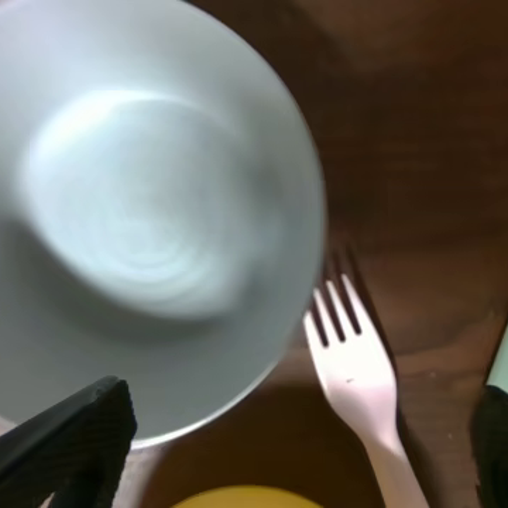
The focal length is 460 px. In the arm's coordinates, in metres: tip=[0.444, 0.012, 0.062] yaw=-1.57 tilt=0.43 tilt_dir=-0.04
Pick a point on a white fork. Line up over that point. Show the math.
White fork: at (354, 373)
Where the gripper would land: (293, 348)
Gap right in the picture ~ 0.022 m
Gap up in the picture ~ -0.009 m
Picture right, in the arm's axes = (cos(yaw), sin(yaw)) = (cos(-1.57), sin(-1.57)) = (0.001, -1.000)
Picture up, in the arm's axes = (-sin(yaw), cos(yaw)) = (1.000, 0.001)
Move = gap right * picture right + gap up * picture up = 0.022 * (0.001, -1.000) + (-0.009) * (1.000, 0.001) = (-0.009, -0.022) m
Goal = tip + move = (0.444, 0.012) + (-0.009, -0.022) = (0.435, -0.010) m
Distance to move = sqrt((-0.009)**2 + (-0.022)**2) = 0.024 m
Lined up already (within 0.02 m)? 0.024 >= 0.02, so no
